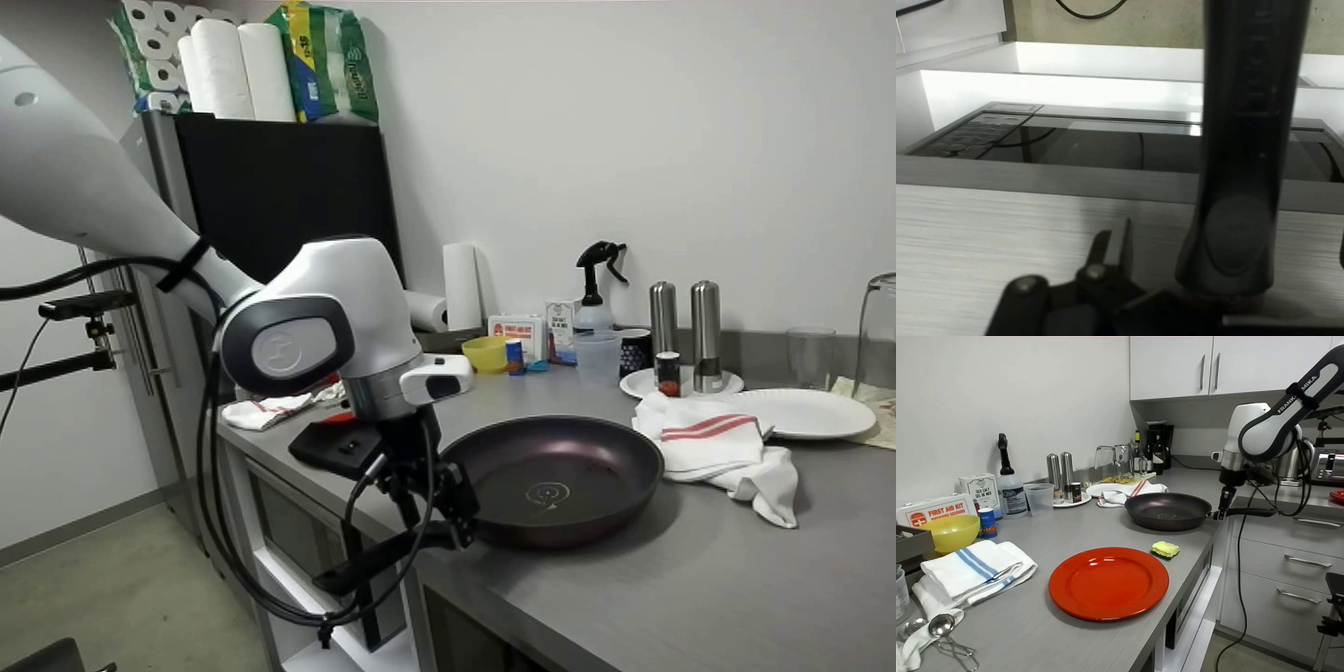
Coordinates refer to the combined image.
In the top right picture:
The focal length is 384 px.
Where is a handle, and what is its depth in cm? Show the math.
Position in the image: (1246, 158)
Endpoints: (1202, 143), (1286, 152)
Apparent size = √((1286 - 1202)² + (152 - 143)²) = 84 px
Real size ≈ 2.3 cm
Distance = focal length × real size / apparent size = 384 × 2.3 / 84 = 10.5 cm
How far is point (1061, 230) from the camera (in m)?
0.219
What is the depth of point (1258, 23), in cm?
8.3
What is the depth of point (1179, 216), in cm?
20.8
